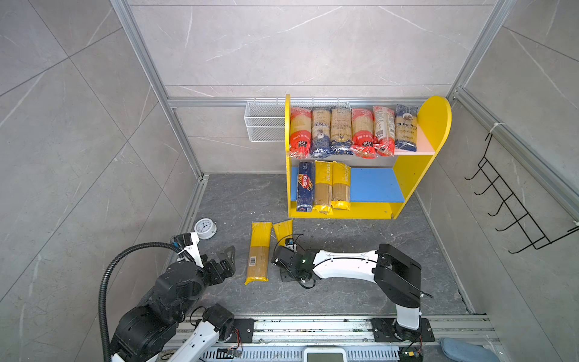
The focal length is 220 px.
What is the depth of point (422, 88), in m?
0.912
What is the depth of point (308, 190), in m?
0.917
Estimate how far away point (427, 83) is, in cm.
89.8
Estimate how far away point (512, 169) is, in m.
0.689
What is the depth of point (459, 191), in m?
0.928
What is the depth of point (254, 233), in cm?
97.2
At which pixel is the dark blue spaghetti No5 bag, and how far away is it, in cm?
(306, 178), 95.9 cm
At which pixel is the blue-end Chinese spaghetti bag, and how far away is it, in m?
(341, 144), 0.705 m
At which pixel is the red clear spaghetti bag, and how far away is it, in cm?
(300, 120), 79.4 cm
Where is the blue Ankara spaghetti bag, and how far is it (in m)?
(406, 115), 0.820 m
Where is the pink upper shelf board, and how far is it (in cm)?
(424, 148), 73.7 cm
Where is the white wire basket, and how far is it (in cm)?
(267, 115), 93.9 cm
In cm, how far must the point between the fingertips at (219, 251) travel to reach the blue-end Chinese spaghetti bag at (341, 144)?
49.6
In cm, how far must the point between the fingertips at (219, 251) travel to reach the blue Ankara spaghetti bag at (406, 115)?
80.3
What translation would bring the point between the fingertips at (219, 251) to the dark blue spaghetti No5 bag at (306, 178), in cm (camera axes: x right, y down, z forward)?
26.6, -23.1, 32.9
